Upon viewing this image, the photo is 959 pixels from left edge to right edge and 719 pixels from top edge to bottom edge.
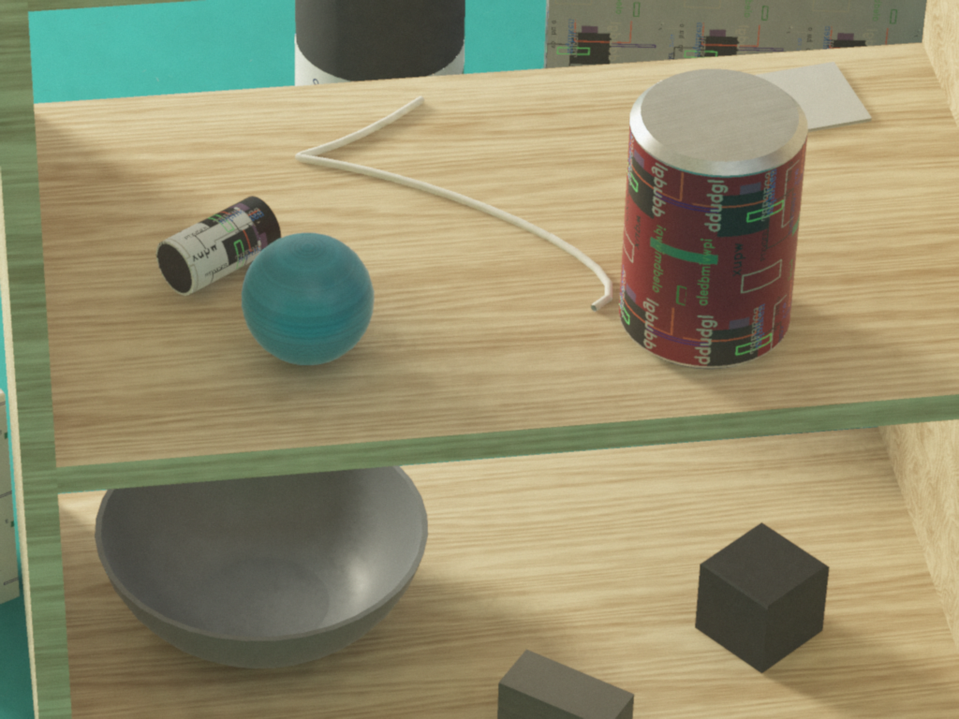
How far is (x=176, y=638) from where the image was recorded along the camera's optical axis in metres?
1.808

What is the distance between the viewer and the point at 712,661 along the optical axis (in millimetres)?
1863

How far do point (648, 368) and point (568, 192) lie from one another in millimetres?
128

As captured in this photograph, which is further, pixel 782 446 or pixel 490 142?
pixel 782 446

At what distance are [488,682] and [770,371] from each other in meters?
0.272

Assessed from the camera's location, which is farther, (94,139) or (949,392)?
(94,139)

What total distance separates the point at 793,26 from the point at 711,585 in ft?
0.923

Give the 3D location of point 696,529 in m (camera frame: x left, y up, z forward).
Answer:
(-0.108, -0.085, 1.937)

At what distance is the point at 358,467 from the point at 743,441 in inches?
16.21

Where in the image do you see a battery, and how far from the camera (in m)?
(217,245), 1.678 m

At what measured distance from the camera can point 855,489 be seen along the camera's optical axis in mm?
1963

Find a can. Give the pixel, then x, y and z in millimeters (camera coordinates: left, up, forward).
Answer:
(712, 217), at (-96, 58, 1599)

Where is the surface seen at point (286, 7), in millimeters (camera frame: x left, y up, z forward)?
(115, 210, 2310)

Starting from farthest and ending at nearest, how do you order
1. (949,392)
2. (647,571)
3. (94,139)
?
(647,571)
(94,139)
(949,392)

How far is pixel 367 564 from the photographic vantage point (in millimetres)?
1891

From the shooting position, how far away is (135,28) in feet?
7.510

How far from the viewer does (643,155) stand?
5.252 feet

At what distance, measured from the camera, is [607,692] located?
179.9 cm

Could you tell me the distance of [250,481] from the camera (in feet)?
6.292
